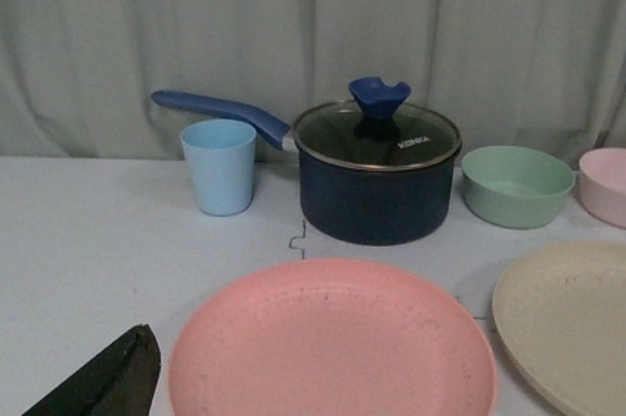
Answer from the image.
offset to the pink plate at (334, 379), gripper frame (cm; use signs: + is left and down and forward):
0.6, 25.3, 23.1
